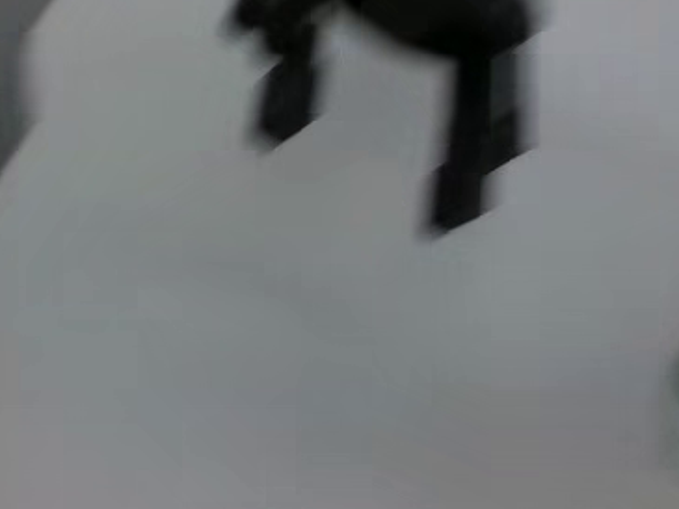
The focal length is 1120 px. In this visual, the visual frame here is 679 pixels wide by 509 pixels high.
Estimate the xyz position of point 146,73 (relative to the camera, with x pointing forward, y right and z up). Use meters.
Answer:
(0.476, -0.083, 0.077)

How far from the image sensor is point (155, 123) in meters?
0.458

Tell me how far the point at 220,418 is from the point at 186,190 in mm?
102

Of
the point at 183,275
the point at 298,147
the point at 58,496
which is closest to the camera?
the point at 58,496

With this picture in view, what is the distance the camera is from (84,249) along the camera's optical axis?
0.408m

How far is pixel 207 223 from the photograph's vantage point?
430 millimetres

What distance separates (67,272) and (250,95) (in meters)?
0.127

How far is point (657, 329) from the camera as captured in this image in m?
0.452

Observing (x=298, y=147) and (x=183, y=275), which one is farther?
(x=298, y=147)

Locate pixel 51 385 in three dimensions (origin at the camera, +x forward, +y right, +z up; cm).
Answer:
(37.0, -9.4, -4.3)

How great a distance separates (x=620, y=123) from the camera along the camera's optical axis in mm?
535

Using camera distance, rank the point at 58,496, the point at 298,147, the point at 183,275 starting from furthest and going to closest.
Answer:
1. the point at 298,147
2. the point at 183,275
3. the point at 58,496

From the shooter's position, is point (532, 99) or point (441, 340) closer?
point (441, 340)

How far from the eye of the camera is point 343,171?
0.465 m

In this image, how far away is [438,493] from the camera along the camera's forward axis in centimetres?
38.0

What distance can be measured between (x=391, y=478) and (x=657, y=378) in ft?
0.395

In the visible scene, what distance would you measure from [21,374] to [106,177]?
0.095 m

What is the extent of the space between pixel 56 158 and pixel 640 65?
300 millimetres

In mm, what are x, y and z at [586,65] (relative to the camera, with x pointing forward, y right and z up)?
(558, 122, 94)

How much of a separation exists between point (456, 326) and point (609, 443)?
6.8 cm

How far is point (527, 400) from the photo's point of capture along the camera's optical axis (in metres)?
0.414

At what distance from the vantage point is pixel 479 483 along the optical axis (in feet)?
1.268

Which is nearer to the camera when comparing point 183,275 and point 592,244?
point 183,275
